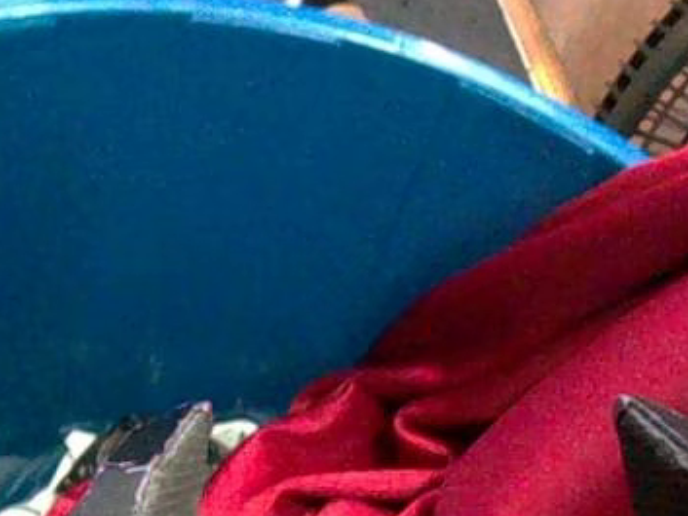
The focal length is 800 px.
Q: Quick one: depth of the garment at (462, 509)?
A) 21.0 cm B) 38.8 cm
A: A) 21.0 cm
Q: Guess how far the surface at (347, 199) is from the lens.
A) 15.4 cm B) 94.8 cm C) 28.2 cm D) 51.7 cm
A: C) 28.2 cm
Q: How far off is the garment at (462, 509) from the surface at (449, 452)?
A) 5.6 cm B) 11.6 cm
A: A) 5.6 cm
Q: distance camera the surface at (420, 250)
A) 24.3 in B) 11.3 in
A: B) 11.3 in
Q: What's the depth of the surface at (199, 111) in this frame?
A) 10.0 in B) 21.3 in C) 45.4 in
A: A) 10.0 in
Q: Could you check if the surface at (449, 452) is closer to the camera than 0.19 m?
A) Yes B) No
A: B) No
